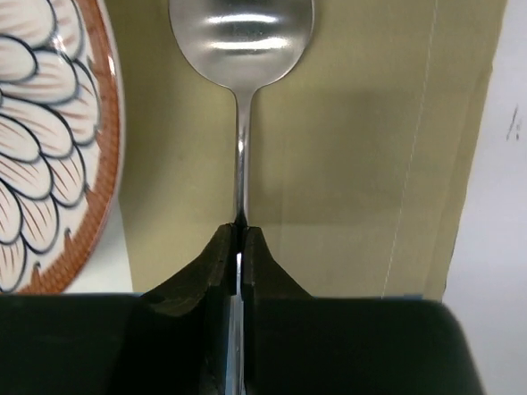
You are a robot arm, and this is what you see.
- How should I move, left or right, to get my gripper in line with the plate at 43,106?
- left
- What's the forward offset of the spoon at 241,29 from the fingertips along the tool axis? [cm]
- 3.8 cm
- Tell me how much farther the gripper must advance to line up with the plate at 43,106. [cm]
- 2.0 cm
